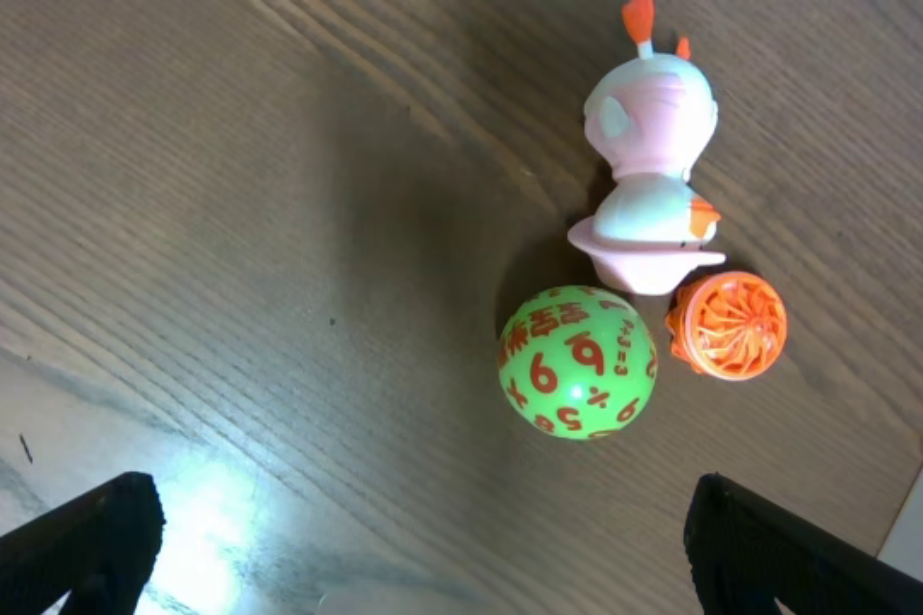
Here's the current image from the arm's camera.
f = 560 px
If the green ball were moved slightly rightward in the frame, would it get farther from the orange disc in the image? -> no
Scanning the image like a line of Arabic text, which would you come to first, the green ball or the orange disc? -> the orange disc
